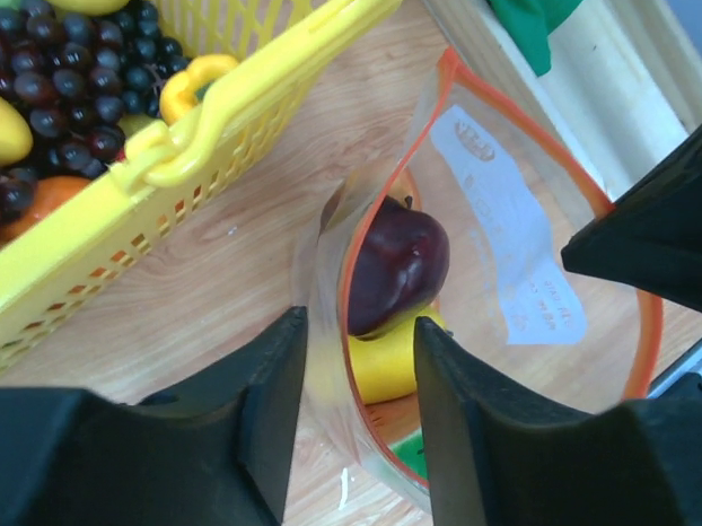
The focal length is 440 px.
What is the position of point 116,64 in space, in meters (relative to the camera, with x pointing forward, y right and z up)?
(0.317, -0.168, 0.142)

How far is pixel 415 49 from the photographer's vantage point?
0.455m

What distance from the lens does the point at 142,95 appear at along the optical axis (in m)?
0.344

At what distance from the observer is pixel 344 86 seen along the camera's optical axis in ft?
1.405

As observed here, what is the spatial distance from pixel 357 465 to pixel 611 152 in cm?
44.2

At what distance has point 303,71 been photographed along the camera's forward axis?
168mm

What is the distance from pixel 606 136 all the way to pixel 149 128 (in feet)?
1.715

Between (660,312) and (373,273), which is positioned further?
(373,273)

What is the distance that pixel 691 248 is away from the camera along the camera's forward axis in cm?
15.0

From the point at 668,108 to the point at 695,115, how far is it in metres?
0.030

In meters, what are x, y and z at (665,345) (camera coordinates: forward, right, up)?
(0.494, 0.363, -0.096)

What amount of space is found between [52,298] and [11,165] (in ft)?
0.408

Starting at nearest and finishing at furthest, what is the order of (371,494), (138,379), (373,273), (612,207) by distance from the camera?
(612,207), (373,273), (138,379), (371,494)

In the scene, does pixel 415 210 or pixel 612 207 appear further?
pixel 415 210

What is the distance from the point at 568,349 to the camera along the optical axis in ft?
1.500

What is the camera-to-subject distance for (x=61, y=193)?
298mm

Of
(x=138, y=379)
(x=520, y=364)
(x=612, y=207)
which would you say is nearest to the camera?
(x=612, y=207)

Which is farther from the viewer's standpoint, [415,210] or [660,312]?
[415,210]

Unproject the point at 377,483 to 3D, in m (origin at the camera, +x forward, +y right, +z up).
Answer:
(0.386, 0.023, -0.195)

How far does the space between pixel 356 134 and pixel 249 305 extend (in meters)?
0.189

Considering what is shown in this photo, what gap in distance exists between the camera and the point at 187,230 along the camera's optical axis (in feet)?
1.222

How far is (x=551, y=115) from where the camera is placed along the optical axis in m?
0.424

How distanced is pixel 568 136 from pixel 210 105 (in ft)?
1.276
